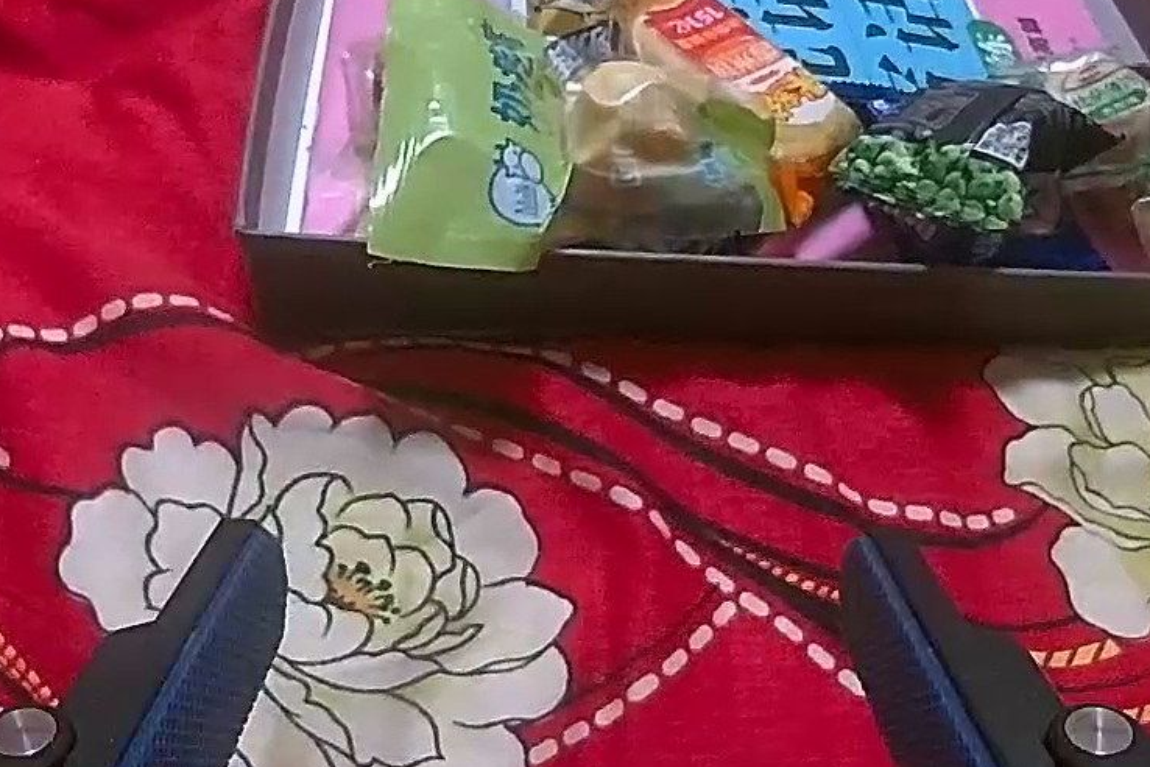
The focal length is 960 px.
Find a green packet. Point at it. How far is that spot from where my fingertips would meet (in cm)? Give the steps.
Where the fingertips would meet: pixel (571, 535), depth ≈ 13.1 cm
Green packet: pixel (474, 169), depth ≈ 18.2 cm
Forward = object depth - fingertip depth = 18.2 - 13.1 = 5.1 cm
Right of the fingertips ≈ -1.8 cm
Down from the fingertips ≈ -5.7 cm
Total distance = √(forward² + right² + down²) = √(5.1² + (-1.8)² + (-5.7)²) = 7.9 cm
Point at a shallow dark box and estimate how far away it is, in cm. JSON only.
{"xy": [318, 289], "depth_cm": 20.6}
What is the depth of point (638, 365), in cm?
22.0
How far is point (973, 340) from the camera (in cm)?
23.8
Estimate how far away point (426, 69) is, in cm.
19.1
